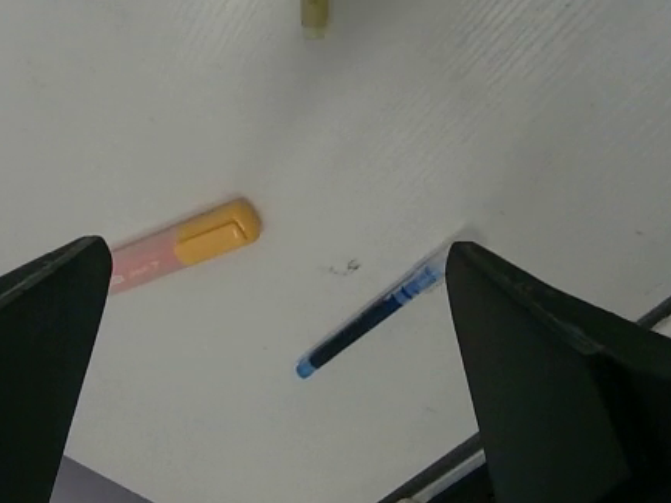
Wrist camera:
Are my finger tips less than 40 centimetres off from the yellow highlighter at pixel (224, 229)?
Yes.
